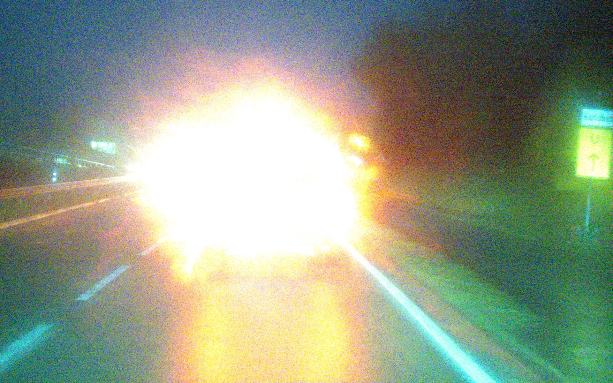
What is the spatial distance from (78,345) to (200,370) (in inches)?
52.8

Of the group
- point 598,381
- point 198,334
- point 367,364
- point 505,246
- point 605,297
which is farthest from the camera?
point 505,246

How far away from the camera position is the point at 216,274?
1430cm

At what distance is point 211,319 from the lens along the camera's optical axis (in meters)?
10.0

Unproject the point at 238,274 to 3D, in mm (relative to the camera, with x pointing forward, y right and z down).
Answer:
(14328, -861, 1132)

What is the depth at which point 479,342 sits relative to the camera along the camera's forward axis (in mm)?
8941

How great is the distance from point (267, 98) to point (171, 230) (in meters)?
2.14

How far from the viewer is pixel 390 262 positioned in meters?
16.3

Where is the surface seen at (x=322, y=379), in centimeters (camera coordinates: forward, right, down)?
(748, 12, 131)

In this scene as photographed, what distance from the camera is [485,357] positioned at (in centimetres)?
837

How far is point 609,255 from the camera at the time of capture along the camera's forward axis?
1691cm

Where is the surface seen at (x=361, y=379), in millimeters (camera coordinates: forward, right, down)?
(7606, 398, 1328)

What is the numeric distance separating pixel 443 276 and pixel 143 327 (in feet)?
14.8

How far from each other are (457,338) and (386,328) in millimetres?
647

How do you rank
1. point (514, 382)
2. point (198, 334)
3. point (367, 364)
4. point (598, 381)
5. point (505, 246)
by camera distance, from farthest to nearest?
point (505, 246) > point (198, 334) > point (367, 364) > point (514, 382) > point (598, 381)

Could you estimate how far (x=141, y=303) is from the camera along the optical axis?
11.1m

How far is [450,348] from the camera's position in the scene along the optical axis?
29.1 ft

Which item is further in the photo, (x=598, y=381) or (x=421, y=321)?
(x=421, y=321)

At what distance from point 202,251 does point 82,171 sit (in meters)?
20.4

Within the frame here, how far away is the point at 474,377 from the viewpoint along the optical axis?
25.2 ft

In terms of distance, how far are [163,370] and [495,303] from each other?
3.93m

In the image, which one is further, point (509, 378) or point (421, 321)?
point (421, 321)

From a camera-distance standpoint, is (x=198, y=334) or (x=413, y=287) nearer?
(x=198, y=334)
